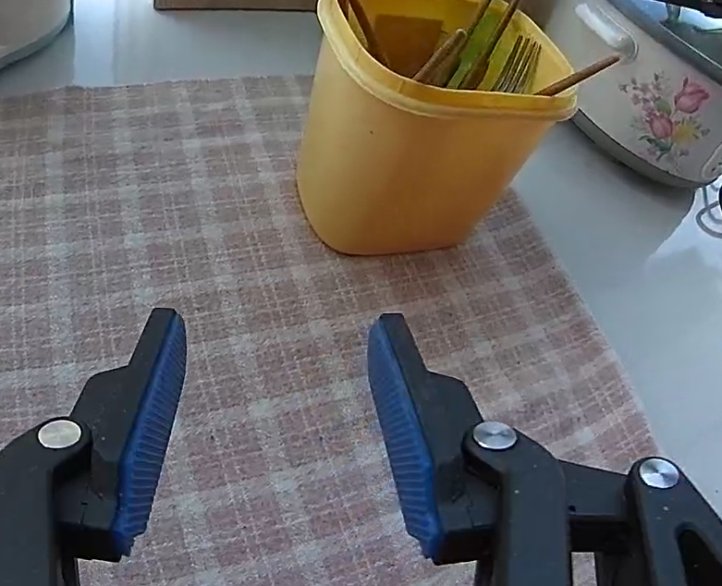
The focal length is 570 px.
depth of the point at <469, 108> 255 millimeters
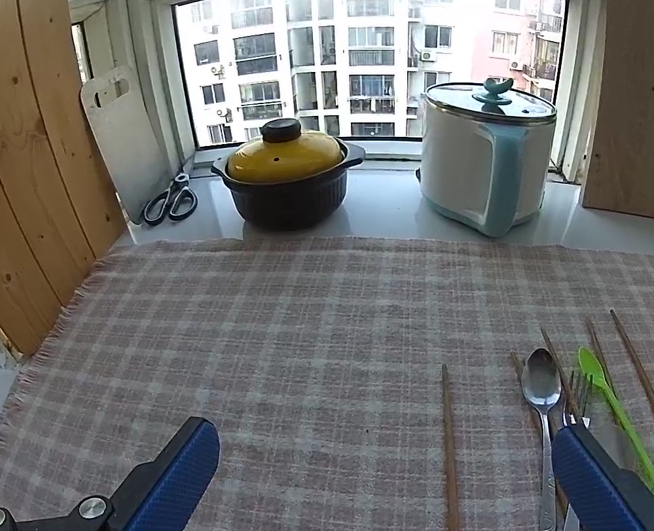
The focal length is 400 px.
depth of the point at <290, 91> 644 millimeters
